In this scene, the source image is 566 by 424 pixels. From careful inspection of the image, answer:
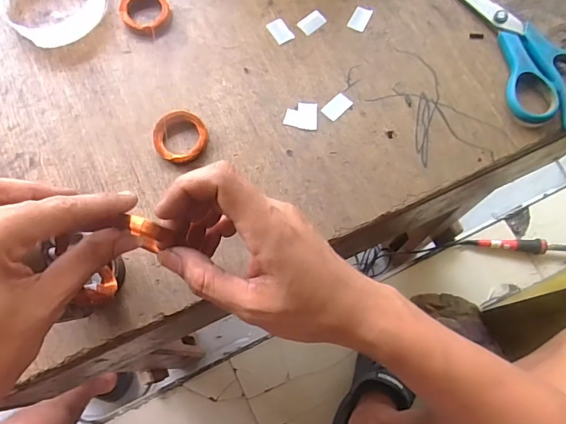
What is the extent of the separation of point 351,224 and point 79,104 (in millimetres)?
258

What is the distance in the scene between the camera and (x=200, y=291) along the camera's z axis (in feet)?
0.80

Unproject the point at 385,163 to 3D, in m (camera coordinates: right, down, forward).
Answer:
(0.086, -0.040, 0.363)

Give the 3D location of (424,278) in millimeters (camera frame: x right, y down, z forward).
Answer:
(274, 131, 827)

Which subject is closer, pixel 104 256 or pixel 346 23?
pixel 104 256

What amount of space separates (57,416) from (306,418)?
404 mm

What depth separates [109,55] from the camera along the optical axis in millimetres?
397

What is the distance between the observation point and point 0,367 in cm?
19.3

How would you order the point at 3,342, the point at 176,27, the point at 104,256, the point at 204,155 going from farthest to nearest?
the point at 176,27 > the point at 204,155 > the point at 104,256 > the point at 3,342

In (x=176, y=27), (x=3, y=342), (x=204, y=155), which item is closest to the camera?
(x=3, y=342)

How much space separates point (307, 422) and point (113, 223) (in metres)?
0.63

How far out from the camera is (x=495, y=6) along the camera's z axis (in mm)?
406

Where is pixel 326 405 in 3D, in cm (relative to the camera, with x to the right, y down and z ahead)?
(7.7, 34.7, 74.4)

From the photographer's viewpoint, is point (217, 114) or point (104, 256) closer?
point (104, 256)

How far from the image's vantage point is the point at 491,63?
0.39 meters

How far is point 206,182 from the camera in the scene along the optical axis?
0.761 feet

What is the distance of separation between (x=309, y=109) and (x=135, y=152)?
15.4cm

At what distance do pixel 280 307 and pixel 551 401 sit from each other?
18.0 centimetres

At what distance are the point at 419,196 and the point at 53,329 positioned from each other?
0.30 metres

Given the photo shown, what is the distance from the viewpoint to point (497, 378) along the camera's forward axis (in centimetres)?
26.0

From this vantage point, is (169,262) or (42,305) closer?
(42,305)

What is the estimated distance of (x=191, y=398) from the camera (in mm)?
756

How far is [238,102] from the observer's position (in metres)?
0.38
